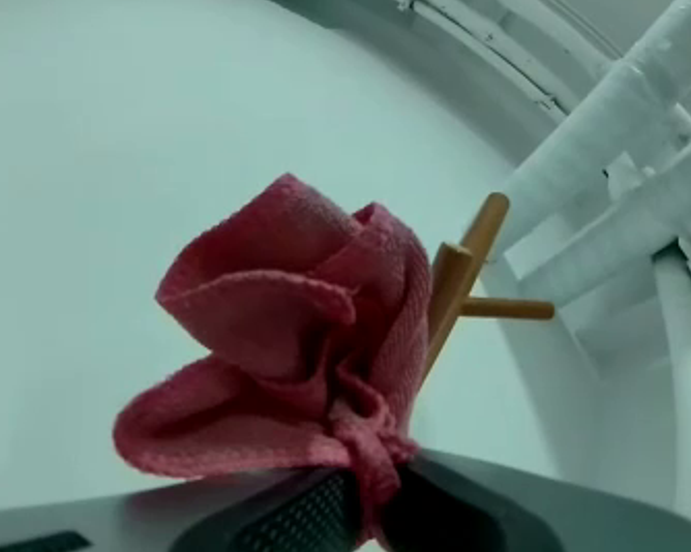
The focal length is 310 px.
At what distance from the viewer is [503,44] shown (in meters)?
0.84

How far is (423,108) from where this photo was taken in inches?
37.51

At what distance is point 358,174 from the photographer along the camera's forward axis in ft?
2.08

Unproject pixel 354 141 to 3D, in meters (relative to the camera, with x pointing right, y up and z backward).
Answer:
(0.018, 0.312, -0.694)

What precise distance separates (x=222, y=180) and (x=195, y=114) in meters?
0.19

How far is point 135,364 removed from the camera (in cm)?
31.3

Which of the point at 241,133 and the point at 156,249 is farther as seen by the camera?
the point at 241,133

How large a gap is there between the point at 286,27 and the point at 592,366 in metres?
1.41

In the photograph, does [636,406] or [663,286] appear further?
[636,406]

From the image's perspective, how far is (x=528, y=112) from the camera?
1201 mm

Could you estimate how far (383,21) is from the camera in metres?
1.29

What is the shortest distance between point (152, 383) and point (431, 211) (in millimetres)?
603

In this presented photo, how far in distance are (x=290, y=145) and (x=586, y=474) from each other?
916mm

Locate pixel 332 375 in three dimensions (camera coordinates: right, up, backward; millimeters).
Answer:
(-5, -33, -100)

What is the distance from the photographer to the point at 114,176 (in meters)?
0.41

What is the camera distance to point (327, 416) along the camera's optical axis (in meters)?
0.10

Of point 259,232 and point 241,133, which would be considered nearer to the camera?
point 259,232
